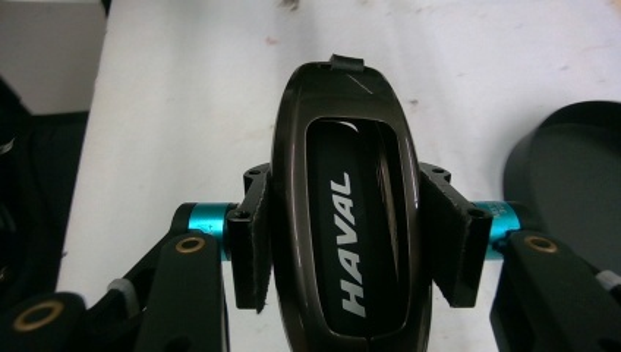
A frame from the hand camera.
point (x=31, y=166) range from camera ... 38 cm
estimated 3D distance, point (x=473, y=245) to point (x=123, y=93) ... 28 cm
Euclidean point (x=445, y=277)–point (x=31, y=166) ... 48 cm
point (x=148, y=182) distance to camera ... 22 cm
